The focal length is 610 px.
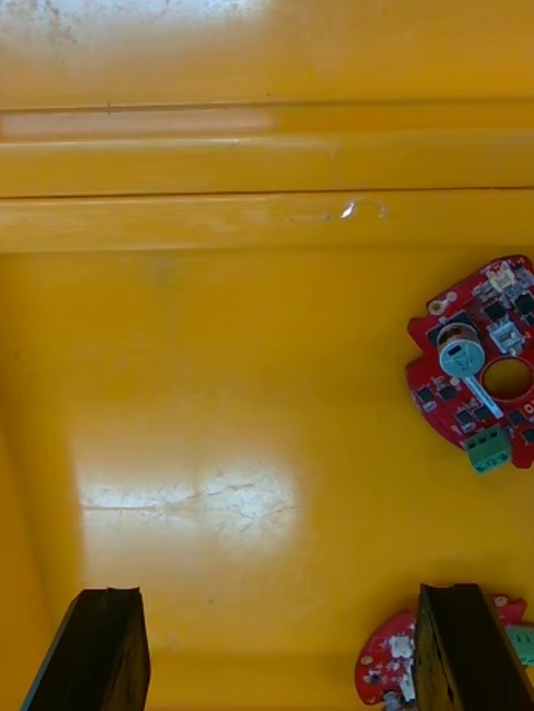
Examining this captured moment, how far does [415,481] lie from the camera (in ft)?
0.88

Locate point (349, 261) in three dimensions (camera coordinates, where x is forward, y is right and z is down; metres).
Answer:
(0.230, 0.032, -0.036)

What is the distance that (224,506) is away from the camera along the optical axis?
0.28m

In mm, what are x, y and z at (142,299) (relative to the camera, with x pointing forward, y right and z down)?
(242, -49, -22)

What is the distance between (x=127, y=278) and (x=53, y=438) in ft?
0.28

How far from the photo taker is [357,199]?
158mm

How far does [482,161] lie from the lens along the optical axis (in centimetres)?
15.1

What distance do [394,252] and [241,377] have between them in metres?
0.08

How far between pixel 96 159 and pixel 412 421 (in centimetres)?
16.5

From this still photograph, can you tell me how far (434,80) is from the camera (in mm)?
201

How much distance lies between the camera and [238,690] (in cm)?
32.9

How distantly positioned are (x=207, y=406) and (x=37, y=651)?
16.1 cm

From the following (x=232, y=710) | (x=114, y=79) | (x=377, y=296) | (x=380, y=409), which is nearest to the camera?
(x=114, y=79)

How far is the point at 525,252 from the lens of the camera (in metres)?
0.22

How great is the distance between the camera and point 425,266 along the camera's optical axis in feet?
0.75

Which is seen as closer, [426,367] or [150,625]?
[426,367]

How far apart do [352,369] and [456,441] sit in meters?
0.06

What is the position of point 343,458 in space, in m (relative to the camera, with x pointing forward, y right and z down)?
(0.267, 0.033, 0.045)

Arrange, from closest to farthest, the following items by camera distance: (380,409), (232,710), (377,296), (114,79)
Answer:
(114,79)
(377,296)
(380,409)
(232,710)

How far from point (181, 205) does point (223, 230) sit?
0.042 ft

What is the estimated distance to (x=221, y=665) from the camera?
12.71 inches

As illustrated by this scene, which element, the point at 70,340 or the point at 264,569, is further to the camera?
the point at 264,569

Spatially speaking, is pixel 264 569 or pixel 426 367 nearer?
pixel 426 367
